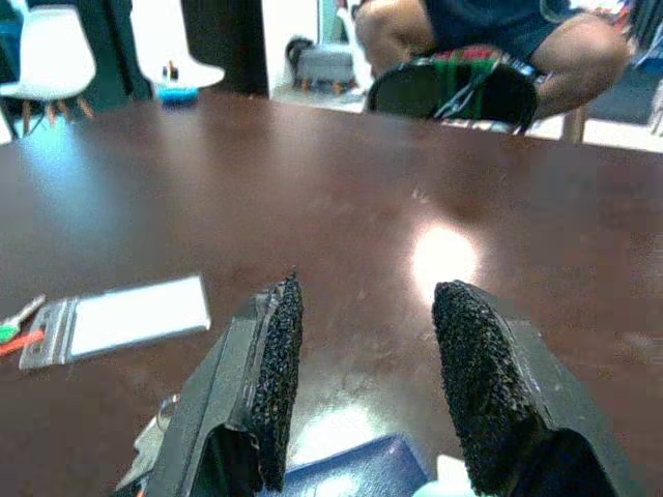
Along the depth axis, the point at [198, 238] lies beyond the point at [647, 438] by 0.153 m.
Along the depth axis, the point at [142, 320] lies beyond the point at [538, 373] by 0.193 m.
Along the depth axis, the point at [631, 233] lies beyond the point at [26, 370] by 0.121 m.
In this image, the depth of the point at [263, 235] is roughly 0.356 m.
The point at [142, 320] and the point at [263, 235] sit about 0.122 m from each other.
The distance of the point at [26, 370] from the point at [198, 238] is about 0.151 m.
